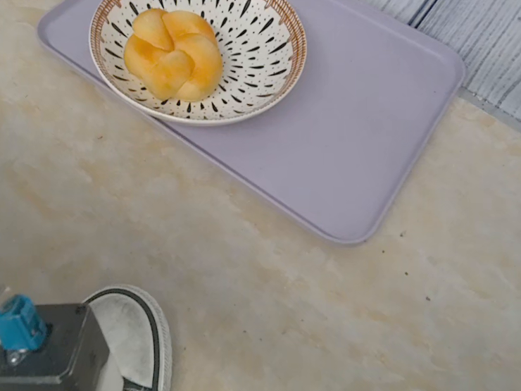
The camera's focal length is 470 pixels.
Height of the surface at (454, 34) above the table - 1 inch
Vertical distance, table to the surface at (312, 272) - 0 inches
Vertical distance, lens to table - 14 inches
